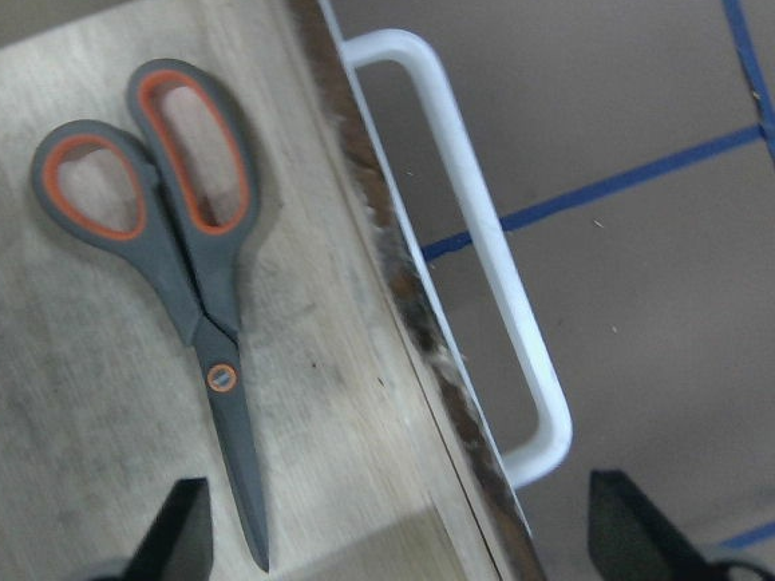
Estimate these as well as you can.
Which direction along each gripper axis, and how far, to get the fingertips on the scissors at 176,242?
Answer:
It's 7.7 centimetres left, 5.7 centimetres up and 7.6 centimetres forward.
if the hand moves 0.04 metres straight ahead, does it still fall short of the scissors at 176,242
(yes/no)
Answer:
yes
